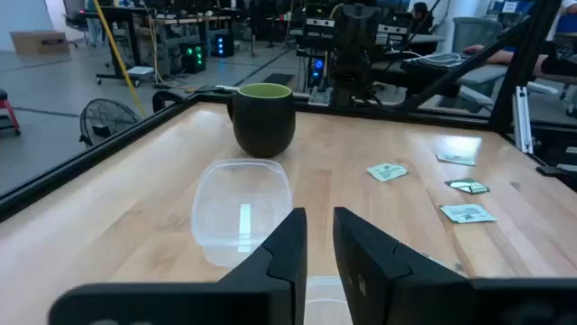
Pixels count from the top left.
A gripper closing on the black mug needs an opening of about 97 millimetres.
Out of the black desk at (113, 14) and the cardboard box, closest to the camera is the black desk.
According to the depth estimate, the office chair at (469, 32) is 1680 millimetres from the camera.
